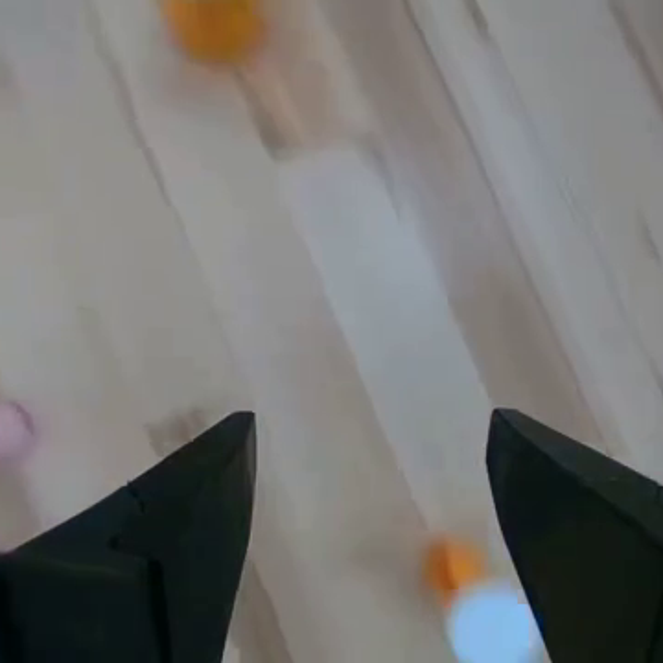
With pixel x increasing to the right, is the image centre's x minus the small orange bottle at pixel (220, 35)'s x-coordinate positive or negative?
Positive
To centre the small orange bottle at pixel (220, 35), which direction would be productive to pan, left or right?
Left
